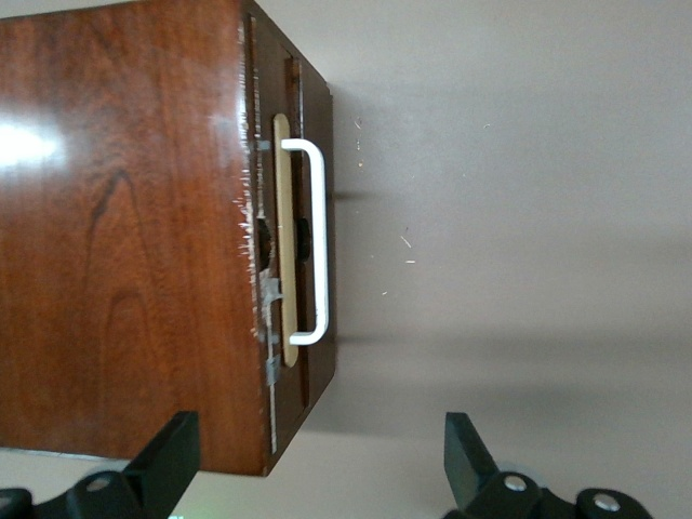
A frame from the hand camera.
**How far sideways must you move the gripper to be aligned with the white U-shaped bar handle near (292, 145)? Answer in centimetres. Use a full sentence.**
The lateral shift required before the jaws line up with the white U-shaped bar handle near (292, 145) is 3.4 centimetres to the left.

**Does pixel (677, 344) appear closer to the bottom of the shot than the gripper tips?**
No.

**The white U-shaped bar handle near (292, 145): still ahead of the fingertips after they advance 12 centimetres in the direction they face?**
Yes

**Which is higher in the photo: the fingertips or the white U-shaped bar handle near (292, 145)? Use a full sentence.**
The white U-shaped bar handle near (292, 145) is higher in the photo.

